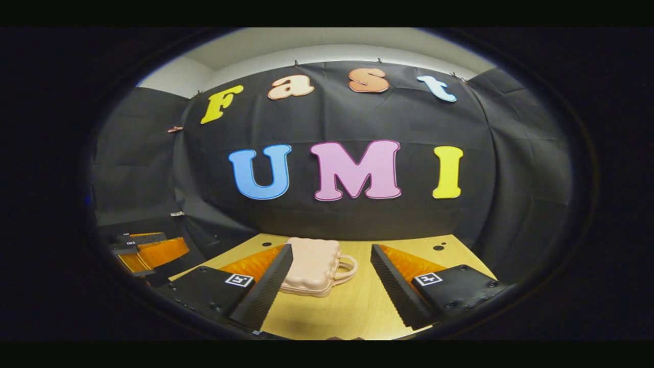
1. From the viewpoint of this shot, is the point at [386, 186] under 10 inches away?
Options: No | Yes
No
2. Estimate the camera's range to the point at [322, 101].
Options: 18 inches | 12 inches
18 inches
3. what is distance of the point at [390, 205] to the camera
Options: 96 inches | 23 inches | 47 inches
23 inches
